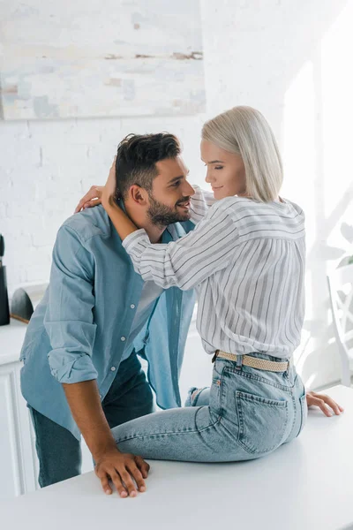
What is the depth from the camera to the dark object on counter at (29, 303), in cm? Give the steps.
Opposite edges: (44, 283), (22, 322)
True size across the view ≈ 17.8 cm
Size in pixels = √((44 − 22)² + (322 − 283)²) = 45 px
Focal length ≈ 640 px
Distance from the camera = focal length × true size / size in pixels = 640 × 17.8 / 45 = 253.2 cm
